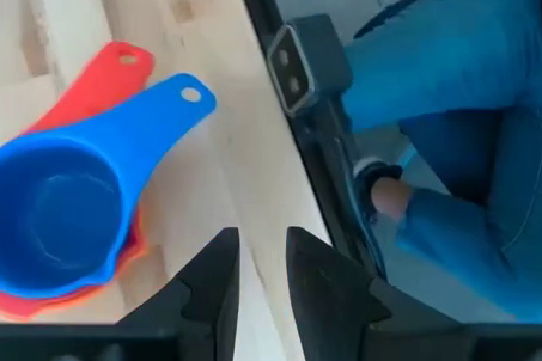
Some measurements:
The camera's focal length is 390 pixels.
If the image gets a direction arrow showing which way the blue cup at 43,216 must move to reach the gripper, does it point right or left?
Answer: right
If you spun the picture half a turn, which of the red cup at 91,80 or the blue cup at 43,216 would sit lower in the frame?
Answer: the red cup
